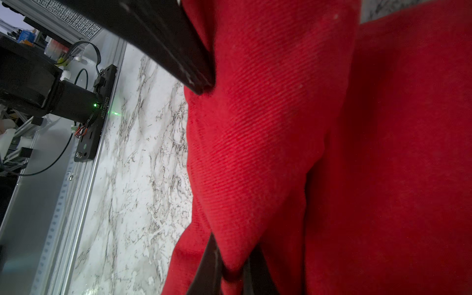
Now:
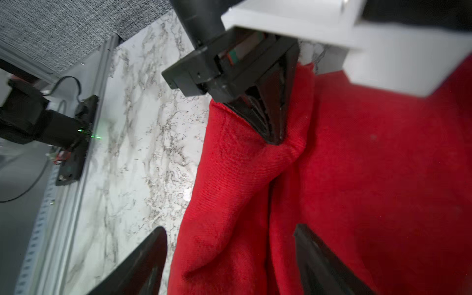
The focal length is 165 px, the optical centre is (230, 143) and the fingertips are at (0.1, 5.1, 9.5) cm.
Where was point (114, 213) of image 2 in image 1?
[118, 209]
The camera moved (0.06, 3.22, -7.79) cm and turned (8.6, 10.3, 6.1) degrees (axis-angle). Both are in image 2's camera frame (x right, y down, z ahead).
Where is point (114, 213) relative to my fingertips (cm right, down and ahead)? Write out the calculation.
Same point in image 1: (118, 209)
Lens distortion: small
With the camera's turn undone = (118, 209) rotated by (-8.6, -10.3, -6.1) degrees = (66, 271)
Disparity in y = 271 - 213 = 58 px
Pixels from centre = 271 - 143 = 128 px
Depth = (focal length * move down - pixels from centre * move ahead) / disparity = (165 * 3.22 - 128 * (-7.79)) / 58 = (531.3 - (-997.12)) / 58 = 1528.42 / 58 = 26.4 cm
Right of the camera ~ -18.5 cm
Down from the camera ~ 10.4 cm
From the fingertips = (right, down, depth) - fingertips = (-18.5, 10.4, 26.4) - (0.1, 5.1, 9.5) = (-18.6, 5.3, 16.9) cm
Between the fingers? no
